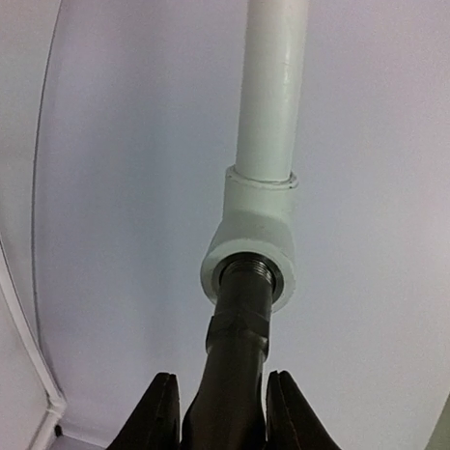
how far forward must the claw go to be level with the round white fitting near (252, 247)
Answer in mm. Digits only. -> 42
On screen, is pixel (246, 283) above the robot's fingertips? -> yes
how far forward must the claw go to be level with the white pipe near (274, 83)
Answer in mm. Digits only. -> 73
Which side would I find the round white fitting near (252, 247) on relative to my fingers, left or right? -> right
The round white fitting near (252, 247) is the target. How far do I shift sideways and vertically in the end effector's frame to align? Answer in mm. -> right: 10, up: 26
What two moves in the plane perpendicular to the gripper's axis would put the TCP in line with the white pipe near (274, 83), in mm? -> right: 20, up: 81
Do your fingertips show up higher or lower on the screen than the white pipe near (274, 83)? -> lower
